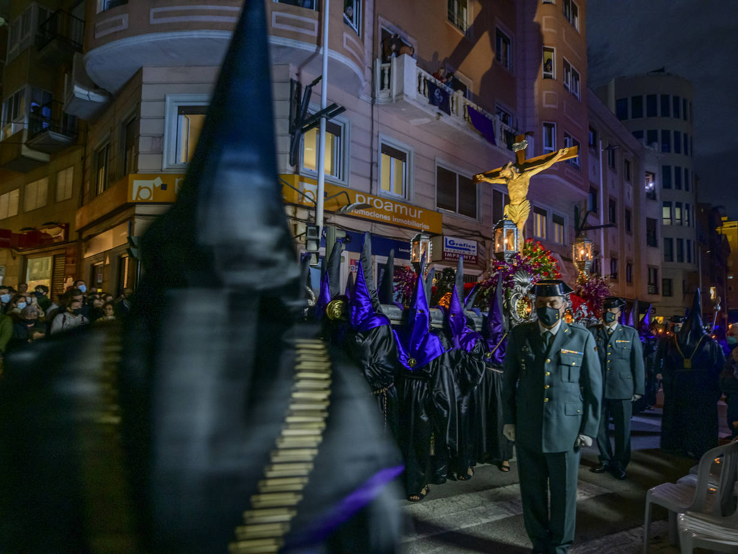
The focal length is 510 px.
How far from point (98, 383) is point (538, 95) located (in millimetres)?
22563

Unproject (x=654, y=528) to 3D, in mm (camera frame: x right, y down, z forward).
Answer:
(2745, 2411, 4865)

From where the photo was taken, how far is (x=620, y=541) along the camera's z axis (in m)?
4.47

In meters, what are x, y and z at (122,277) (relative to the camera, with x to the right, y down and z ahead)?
(-6.40, 0.01, 13.46)

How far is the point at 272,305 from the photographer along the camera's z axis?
3.76 ft

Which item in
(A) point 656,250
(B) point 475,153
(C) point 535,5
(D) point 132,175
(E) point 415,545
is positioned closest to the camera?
(E) point 415,545

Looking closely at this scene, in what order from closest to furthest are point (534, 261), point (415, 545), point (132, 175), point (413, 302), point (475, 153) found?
point (415, 545) → point (413, 302) → point (534, 261) → point (132, 175) → point (475, 153)

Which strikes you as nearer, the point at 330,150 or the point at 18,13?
the point at 330,150

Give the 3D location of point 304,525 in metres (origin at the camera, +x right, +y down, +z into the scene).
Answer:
(-0.13, 0.52, 1.08)

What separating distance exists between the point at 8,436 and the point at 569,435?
393cm

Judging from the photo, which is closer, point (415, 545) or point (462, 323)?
point (415, 545)

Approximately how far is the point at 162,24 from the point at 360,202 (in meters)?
6.06

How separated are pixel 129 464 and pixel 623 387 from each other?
23.9 feet

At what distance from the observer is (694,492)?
167 inches

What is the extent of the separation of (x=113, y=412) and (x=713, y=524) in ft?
13.8

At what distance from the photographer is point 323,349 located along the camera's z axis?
1328 mm

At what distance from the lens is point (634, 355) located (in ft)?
23.6

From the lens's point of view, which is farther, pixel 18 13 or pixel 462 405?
pixel 18 13

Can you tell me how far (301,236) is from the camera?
11903 mm

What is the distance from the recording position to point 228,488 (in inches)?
40.4

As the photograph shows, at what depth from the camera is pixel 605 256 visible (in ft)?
93.8

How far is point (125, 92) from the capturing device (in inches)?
535

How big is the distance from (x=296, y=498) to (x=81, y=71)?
55.5ft
